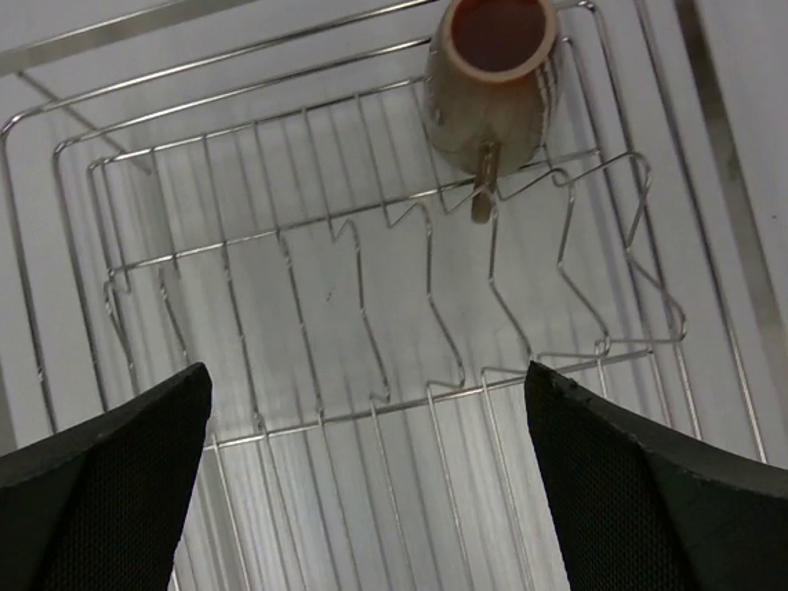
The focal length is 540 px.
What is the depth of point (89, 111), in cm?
33.0
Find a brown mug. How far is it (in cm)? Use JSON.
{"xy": [491, 83], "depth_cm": 20.0}
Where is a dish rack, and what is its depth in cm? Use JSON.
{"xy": [268, 228], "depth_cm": 31.9}
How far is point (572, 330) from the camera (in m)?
0.304
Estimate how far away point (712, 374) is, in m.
0.297
